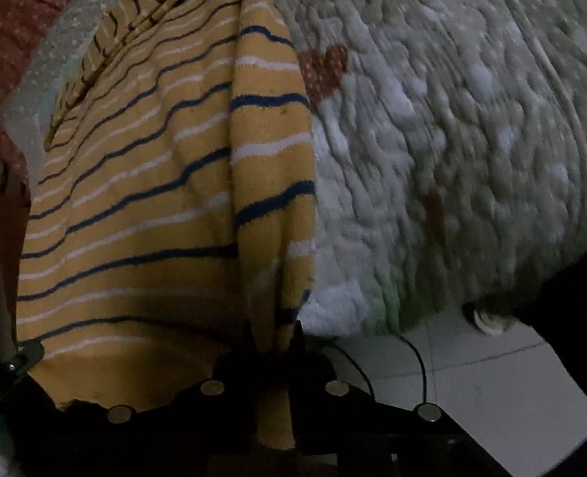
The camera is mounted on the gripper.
The estimated depth of the point at (338, 130) from the camera is 14.0 cm.
Looking at the point at (262, 109) and the point at (158, 238), the one further back is the point at (158, 238).
From the viewpoint of this photo, the point at (168, 85) is 16.1 cm away.
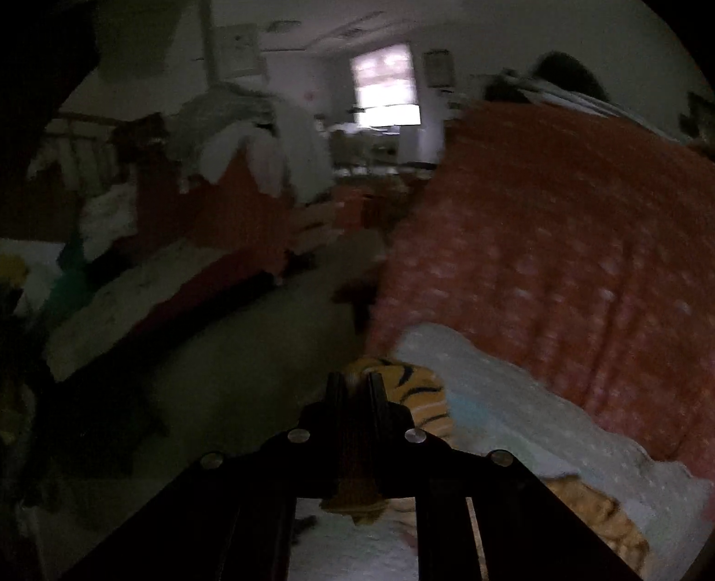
The estimated depth of the point at (394, 339) from the camera is 51.0 cm.
Looking at the point at (226, 409) and the point at (148, 254), the one further back is the point at (148, 254).
From the viewpoint of this photo, the point at (354, 248) is 179.9 cm away.
